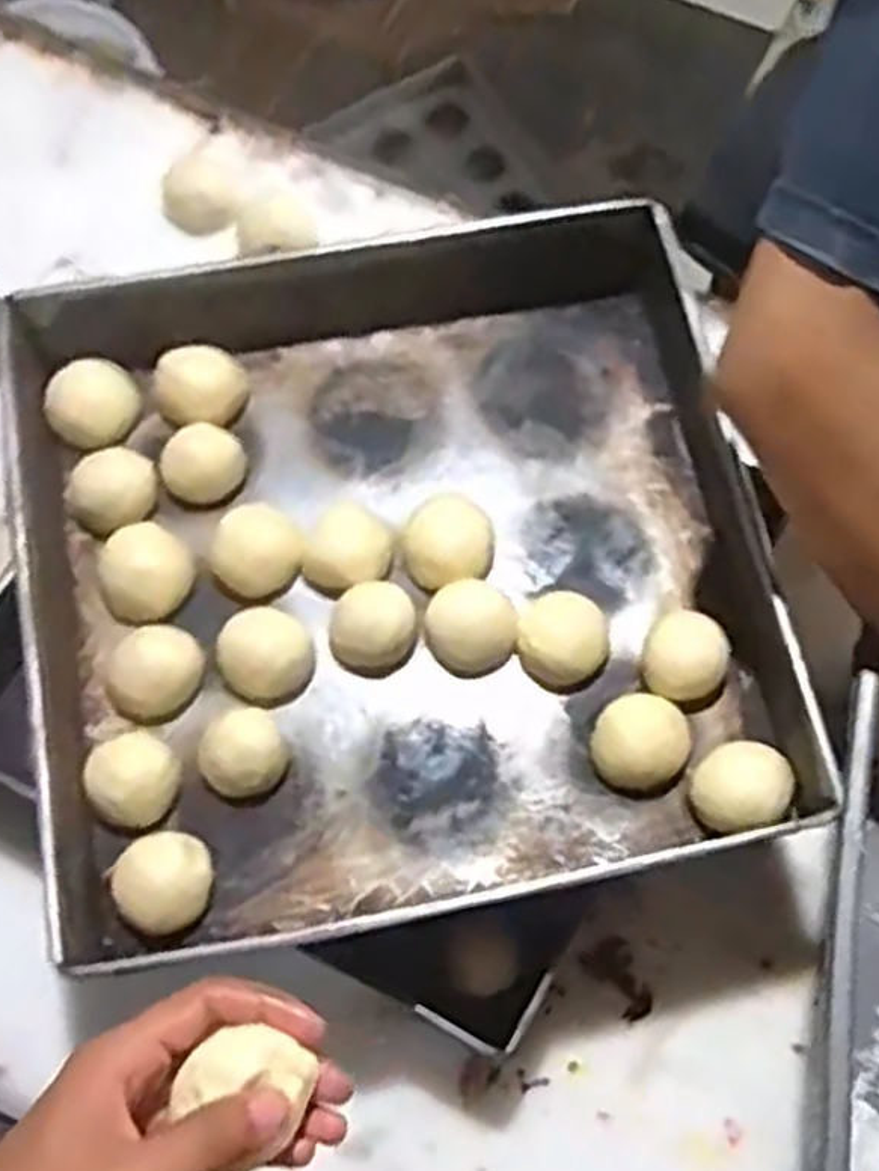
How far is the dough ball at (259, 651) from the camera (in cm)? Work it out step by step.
Edges: (264, 605), (264, 708)
Real span ≈ 6.1 cm
Apparent span = 708 − 605 = 103 px
Focal length ≈ 1100 px
Distance = focal length × real span ÷ apparent span = 1100 × 6.1 ÷ 103 = 65.1 cm
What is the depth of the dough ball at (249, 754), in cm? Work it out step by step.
Edges: (243, 705), (243, 804)
Real span ≈ 5.7 cm
Apparent span = 804 − 705 = 99 px
Distance = focal length × real span ÷ apparent span = 1100 × 5.7 ÷ 99 = 63.3 cm
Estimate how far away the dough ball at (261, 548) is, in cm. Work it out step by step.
Edges: (253, 502), (253, 604)
Real span ≈ 6.2 cm
Apparent span = 604 − 502 = 102 px
Distance = focal length × real span ÷ apparent span = 1100 × 6.2 ÷ 102 = 66.9 cm
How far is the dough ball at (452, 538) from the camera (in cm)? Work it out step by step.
Edges: (438, 495), (437, 591)
Real span ≈ 6.0 cm
Apparent span = √((438 − 437)² + (591 − 495)²) = 96 px
Distance = focal length × real span ÷ apparent span = 1100 × 6.0 ÷ 96 = 68.8 cm
